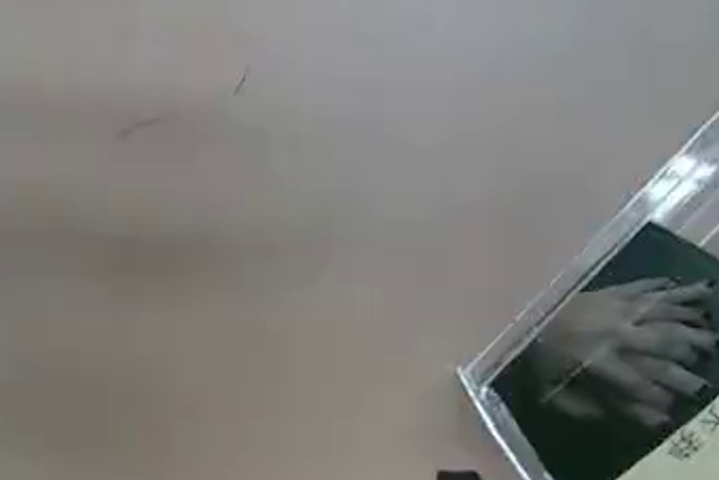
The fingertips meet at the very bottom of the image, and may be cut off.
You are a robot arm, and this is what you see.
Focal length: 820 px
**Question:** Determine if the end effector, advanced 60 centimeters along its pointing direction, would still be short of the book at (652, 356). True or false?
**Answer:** False

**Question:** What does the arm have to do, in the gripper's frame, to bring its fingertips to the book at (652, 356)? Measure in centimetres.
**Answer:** 24.8 centimeters to the right / 8.1 centimeters down / 32.4 centimeters forward

